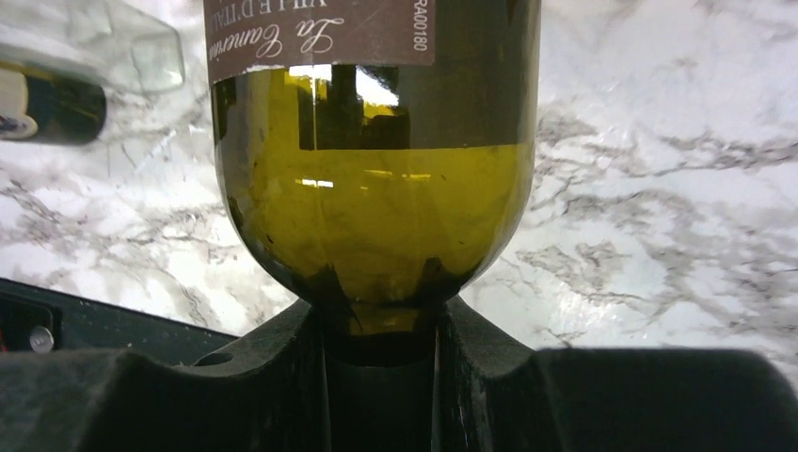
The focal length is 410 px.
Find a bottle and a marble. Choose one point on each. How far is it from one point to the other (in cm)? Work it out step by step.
Bottle: pixel (51, 104), depth ≈ 32.5 cm
Marble: pixel (649, 258), depth ≈ 27.8 cm
Offset in the image plane ≈ 46.8 cm
Depth offset = 32.5 − 27.8 = 4.7 cm
Straight-line distance = √(offset in the image plane² + depth offset²) = √(46.8² + 4.7²) = 47.0 cm
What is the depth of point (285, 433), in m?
0.075
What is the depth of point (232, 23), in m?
0.072
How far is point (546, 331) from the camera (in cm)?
29.8
